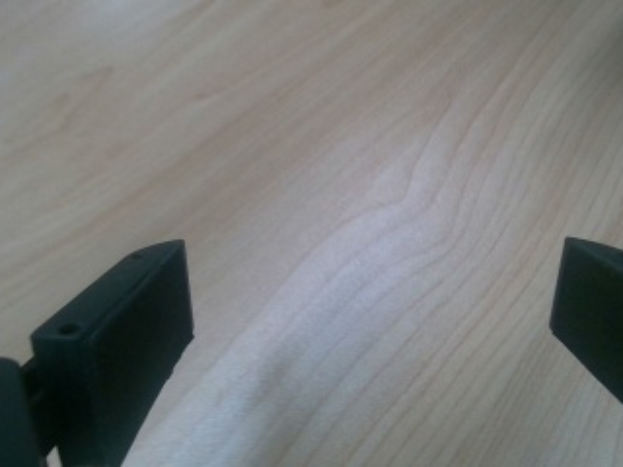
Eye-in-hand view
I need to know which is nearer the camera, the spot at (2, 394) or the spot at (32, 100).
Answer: The spot at (2, 394).
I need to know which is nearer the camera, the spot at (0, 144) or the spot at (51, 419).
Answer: The spot at (51, 419).
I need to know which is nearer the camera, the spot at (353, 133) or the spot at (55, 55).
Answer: The spot at (353, 133).
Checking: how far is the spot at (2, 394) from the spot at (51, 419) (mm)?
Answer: 8 mm.
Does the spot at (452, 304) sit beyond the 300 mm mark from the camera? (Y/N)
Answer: N.
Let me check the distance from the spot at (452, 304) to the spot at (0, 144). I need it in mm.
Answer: 215 mm.
